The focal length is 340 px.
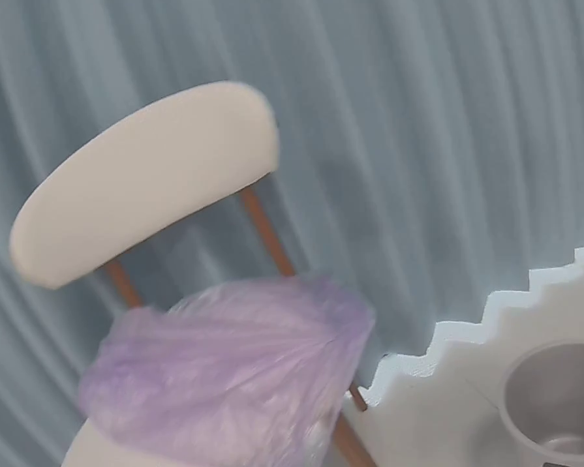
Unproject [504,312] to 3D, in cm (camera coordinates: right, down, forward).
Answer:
(66.4, 23.0, 89.7)

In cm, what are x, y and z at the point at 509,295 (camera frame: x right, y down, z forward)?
(70.4, 18.1, 93.2)

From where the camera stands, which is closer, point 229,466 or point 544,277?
point 229,466

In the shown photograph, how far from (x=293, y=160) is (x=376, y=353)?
1.766ft

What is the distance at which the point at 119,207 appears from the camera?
0.593m

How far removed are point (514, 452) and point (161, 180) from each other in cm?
83.1

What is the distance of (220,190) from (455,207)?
55.9 centimetres

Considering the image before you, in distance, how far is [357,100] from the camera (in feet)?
2.386

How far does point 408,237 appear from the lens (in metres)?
0.780

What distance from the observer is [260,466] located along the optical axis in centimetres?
21.4

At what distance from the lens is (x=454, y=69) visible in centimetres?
74.0

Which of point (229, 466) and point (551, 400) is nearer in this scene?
point (229, 466)

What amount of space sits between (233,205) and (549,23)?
0.935m

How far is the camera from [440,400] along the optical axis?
2.254 ft

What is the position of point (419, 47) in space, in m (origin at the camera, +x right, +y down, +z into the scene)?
(0.268, -0.444, 0.714)

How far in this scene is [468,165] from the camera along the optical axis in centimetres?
75.8

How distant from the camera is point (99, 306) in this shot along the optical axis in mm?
676

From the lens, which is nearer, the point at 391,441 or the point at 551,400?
the point at 551,400

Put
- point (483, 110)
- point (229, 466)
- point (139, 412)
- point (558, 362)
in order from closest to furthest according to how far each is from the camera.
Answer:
point (229, 466)
point (139, 412)
point (558, 362)
point (483, 110)

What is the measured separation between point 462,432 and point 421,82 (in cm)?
80.8

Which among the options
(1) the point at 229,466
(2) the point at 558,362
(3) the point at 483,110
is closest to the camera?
(1) the point at 229,466

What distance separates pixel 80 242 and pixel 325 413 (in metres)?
0.534

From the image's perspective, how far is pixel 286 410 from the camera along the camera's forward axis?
24.3cm
